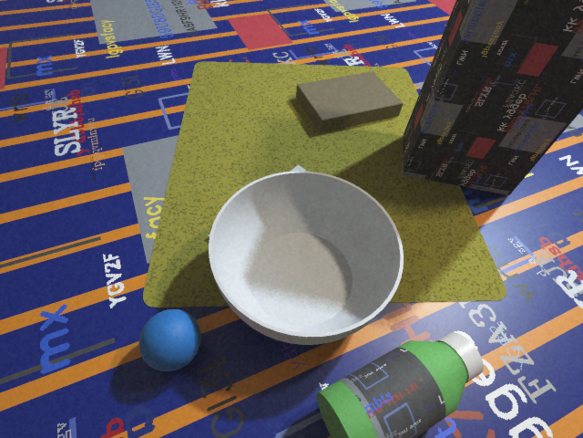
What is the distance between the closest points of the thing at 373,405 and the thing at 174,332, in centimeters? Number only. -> 8.4
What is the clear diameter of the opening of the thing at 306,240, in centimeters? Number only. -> 13.3
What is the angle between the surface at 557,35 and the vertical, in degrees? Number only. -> 0
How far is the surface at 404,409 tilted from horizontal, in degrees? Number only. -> 20
